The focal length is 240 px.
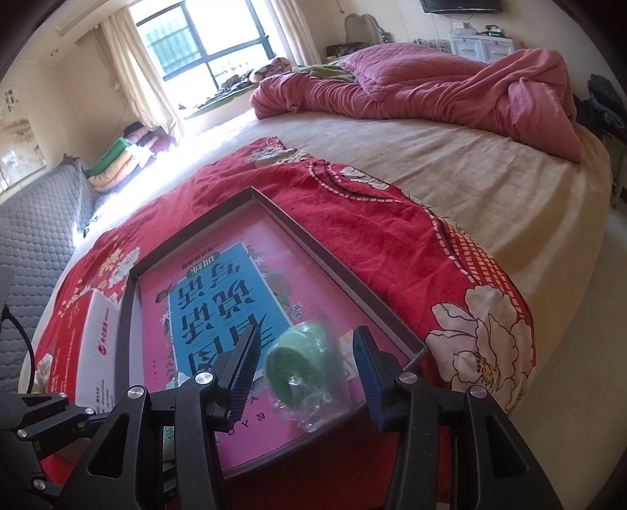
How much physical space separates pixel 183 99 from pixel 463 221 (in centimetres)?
359.1

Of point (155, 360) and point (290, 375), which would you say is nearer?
point (290, 375)

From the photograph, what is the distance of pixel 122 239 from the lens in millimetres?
485

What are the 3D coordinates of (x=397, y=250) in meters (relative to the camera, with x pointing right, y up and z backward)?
(0.074, 0.015, -0.191)

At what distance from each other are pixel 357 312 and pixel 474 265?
0.098 metres

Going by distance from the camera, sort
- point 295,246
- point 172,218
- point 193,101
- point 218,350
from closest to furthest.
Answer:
point 218,350 → point 295,246 → point 172,218 → point 193,101

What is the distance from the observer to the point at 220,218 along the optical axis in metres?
0.317

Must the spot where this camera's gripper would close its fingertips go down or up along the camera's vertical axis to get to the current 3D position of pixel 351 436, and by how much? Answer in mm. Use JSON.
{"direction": "down", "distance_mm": 59}

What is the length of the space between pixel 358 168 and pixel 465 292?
23.9 cm

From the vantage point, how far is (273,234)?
268 millimetres

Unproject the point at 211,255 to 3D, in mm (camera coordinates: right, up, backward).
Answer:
(-120, 16, -281)

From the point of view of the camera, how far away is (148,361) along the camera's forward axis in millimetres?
195

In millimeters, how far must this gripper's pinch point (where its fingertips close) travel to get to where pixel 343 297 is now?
60

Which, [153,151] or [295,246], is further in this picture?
[153,151]

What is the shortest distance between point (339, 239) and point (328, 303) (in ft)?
0.233

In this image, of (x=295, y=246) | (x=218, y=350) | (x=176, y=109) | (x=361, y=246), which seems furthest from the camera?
(x=176, y=109)

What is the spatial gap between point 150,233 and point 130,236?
115 millimetres

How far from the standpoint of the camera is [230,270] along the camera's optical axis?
0.248 m

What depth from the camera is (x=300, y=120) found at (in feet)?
2.279

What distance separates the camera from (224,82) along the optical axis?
2.479 metres

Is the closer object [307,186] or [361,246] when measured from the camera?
[361,246]

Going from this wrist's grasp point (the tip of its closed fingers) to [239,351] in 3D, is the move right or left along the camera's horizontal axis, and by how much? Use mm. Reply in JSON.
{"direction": "left", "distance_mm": 29}

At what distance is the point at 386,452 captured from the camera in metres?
0.102

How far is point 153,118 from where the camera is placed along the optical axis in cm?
175.8

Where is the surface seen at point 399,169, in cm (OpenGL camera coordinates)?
(11.9, 13.2, -28.6)

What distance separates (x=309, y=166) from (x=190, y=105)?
3219 millimetres

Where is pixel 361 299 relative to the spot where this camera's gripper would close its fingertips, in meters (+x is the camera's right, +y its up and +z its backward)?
(0.034, 0.016, -0.033)
